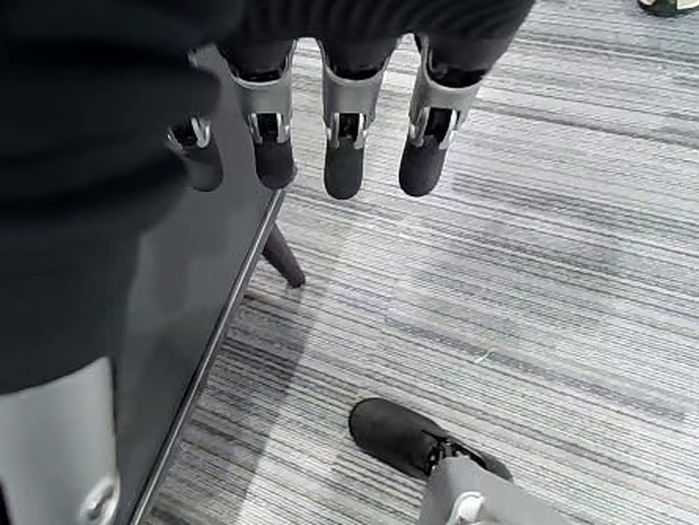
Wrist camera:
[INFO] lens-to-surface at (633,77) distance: 67 cm
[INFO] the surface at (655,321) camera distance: 56 cm
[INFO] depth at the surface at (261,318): 62 cm
